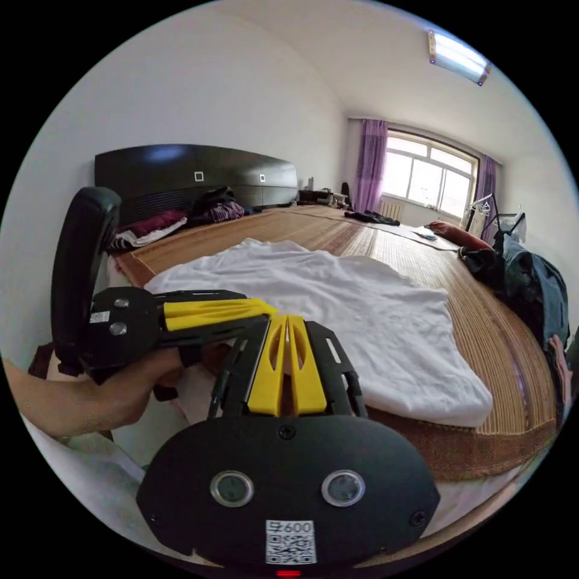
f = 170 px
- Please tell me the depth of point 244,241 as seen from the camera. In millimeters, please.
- 709 mm.
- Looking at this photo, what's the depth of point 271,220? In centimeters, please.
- 116.5 cm.
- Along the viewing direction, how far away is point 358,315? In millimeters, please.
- 338 mm.
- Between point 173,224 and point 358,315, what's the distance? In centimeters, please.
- 113.1 cm.
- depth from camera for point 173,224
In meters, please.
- 0.882 m.
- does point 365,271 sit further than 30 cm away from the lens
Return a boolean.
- True
